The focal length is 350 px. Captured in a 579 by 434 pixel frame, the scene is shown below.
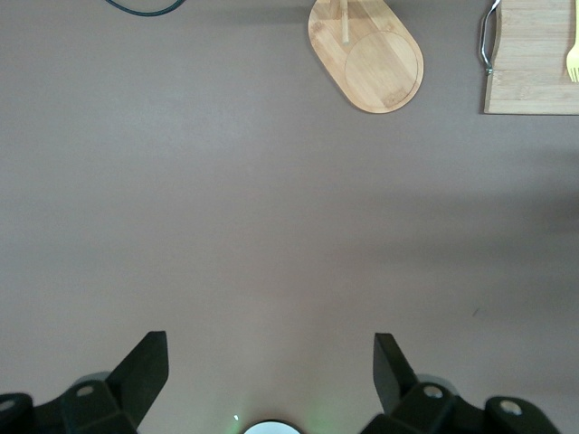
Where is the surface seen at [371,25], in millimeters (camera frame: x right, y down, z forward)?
(127, -314, 559)

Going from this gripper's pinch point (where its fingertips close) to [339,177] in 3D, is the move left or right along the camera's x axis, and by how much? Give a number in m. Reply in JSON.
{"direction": "right", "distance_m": 0.093}

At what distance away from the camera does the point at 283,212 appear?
632 mm

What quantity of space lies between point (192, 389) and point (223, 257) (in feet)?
0.953

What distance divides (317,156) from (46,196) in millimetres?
505

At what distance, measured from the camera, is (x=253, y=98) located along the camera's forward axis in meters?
0.597

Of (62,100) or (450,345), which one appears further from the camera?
(450,345)

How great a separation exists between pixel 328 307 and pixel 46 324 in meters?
0.562

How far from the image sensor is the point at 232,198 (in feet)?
2.071

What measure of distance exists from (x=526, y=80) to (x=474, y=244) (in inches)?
11.09

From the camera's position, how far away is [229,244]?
0.648 m

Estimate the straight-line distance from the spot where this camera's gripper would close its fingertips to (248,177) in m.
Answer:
0.484

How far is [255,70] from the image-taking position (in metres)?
0.589

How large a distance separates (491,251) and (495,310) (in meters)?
0.116

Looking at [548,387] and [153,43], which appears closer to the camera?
[153,43]

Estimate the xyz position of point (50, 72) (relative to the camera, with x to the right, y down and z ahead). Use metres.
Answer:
(-0.419, -0.257, 0.602)

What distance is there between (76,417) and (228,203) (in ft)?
1.806

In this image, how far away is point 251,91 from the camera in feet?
1.953

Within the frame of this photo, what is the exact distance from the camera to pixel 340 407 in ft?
2.305

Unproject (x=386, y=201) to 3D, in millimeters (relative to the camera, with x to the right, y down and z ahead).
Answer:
(167, -35, 622)

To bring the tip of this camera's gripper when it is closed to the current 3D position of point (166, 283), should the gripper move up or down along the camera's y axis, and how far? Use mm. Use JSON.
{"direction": "down", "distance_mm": 57}

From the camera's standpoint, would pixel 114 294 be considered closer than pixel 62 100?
No

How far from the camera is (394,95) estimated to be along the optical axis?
58.0 centimetres

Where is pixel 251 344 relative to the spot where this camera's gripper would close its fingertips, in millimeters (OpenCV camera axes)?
(-70, 180, 520)

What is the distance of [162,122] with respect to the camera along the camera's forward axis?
61.1 cm
